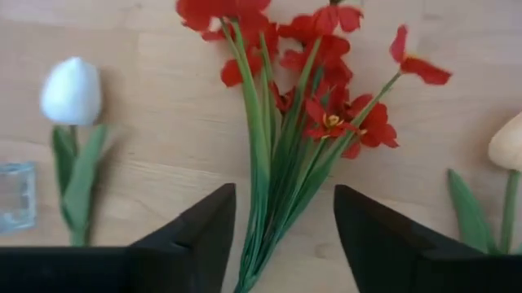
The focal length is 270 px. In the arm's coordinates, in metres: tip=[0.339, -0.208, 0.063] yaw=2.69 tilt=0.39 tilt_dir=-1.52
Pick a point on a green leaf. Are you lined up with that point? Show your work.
Green leaf: at (475, 232)
Where the gripper would land: (295, 179)
Gap right in the picture ≈ 0.109 m
Gap up in the picture ≈ -0.034 m
Picture right, in the arm's axes = (cos(yaw), sin(yaw)) = (cos(2.69), sin(2.69)) = (-0.900, 0.436)
Picture up, in the arm's axes = (-sin(yaw), cos(yaw)) = (-0.436, -0.900)
Move = gap right × picture right + gap up × picture up = 0.109 × (-0.900, 0.436) + (-0.034) × (-0.436, -0.900) = (-0.083, 0.078) m
New position = tip + move = (0.339, -0.208) + (-0.083, 0.078) = (0.256, -0.130) m
Length of the move = √((-0.083)² + 0.078²) = 0.114 m
Lined up (within 0.02 m)? 0.114 ≥ 0.02, so no
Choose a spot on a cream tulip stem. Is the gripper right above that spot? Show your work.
Cream tulip stem: at (504, 242)
Where the gripper would land: (295, 179)
Gap right in the picture ≈ 0.123 m
Gap up in the picture ≈ -0.039 m
Picture right, in the arm's axes = (cos(yaw), sin(yaw)) = (cos(2.69), sin(2.69)) = (-0.900, 0.436)
Picture up, in the arm's axes = (-sin(yaw), cos(yaw)) = (-0.436, -0.900)
Move = gap right × picture right + gap up × picture up = 0.123 × (-0.900, 0.436) + (-0.039) × (-0.436, -0.900) = (-0.094, 0.089) m
New position = tip + move = (0.339, -0.208) + (-0.094, 0.089) = (0.245, -0.119) m
Length of the move = √((-0.094)² + 0.089²) = 0.129 m
Lined up (within 0.02 m)? 0.129 ≥ 0.02, so no
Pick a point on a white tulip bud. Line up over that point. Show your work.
White tulip bud: at (71, 93)
Where the gripper would land: (295, 179)
Gap right in the picture ≈ -0.148 m
Gap up in the picture ≈ 0.054 m
Picture right, in the arm's axes = (cos(yaw), sin(yaw)) = (cos(2.69), sin(2.69)) = (-0.900, 0.436)
Picture up, in the arm's axes = (-sin(yaw), cos(yaw)) = (-0.436, -0.900)
Move = gap right × picture right + gap up × picture up = -0.148 × (-0.900, 0.436) + 0.054 × (-0.436, -0.900) = (0.110, -0.113) m
New position = tip + move = (0.339, -0.208) + (0.110, -0.113) = (0.449, -0.321) m
Length of the move = √(0.110² + (-0.113)²) = 0.158 m
Already lined up (within 0.02 m)? 0.158 ≥ 0.02, so no
